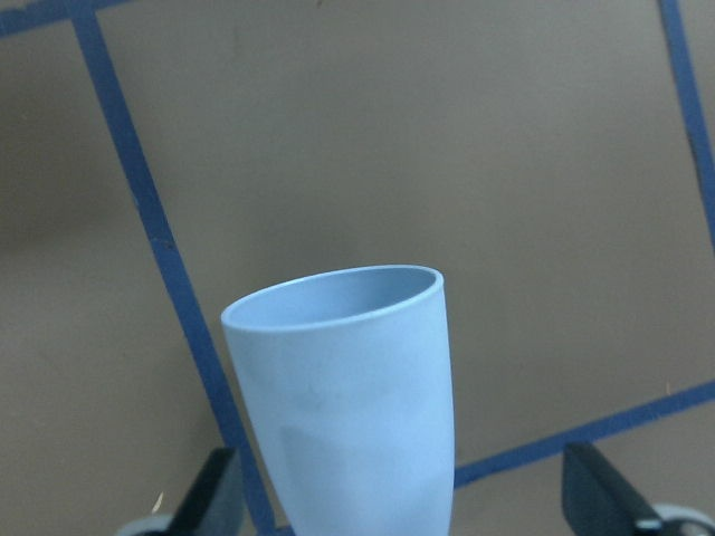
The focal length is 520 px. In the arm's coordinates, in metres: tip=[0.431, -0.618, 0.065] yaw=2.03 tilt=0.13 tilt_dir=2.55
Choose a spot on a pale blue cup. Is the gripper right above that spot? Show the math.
Pale blue cup: pixel (341, 352)
Going straight down, the gripper lands at: (398, 456)
Error right in the image ~ -0.017 m
Error up in the image ~ 0.035 m
Image right, in the arm's axes = (cos(yaw), sin(yaw)) = (cos(2.03), sin(2.03)) = (-0.443, 0.896)
Image up, in the arm's axes = (-sin(yaw), cos(yaw)) = (-0.896, -0.443)
Move = error right * image right + error up * image up = -0.017 * (-0.443, 0.896) + 0.035 * (-0.896, -0.443) = (-0.024, -0.031) m
Goal = tip + move = (0.431, -0.618) + (-0.024, -0.031) = (0.407, -0.649) m
Distance to move = sqrt((-0.024)**2 + (-0.031)**2) = 0.039 m
Lined up (within 0.02 m)? 0.039 >= 0.02, so no
